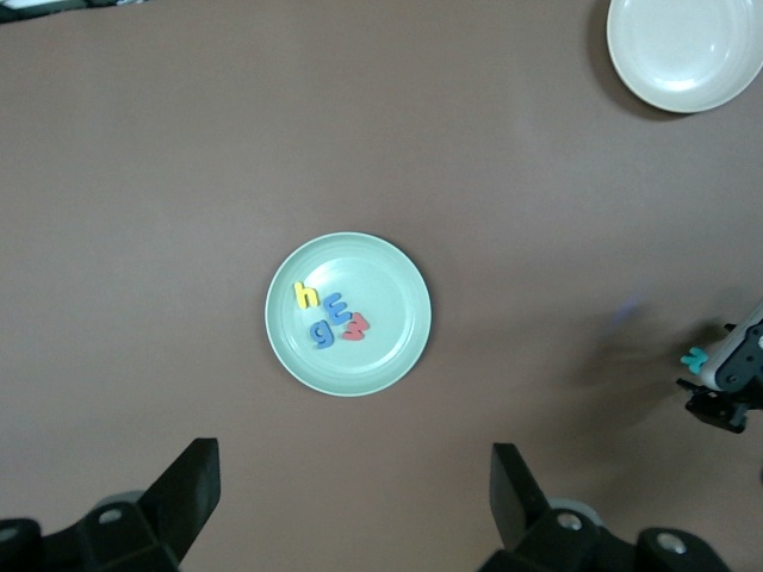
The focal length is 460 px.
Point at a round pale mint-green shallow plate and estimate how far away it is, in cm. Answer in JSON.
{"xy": [379, 285], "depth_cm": 57.4}
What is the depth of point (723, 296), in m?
0.59
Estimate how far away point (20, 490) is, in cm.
59.1
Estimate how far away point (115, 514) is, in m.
0.11
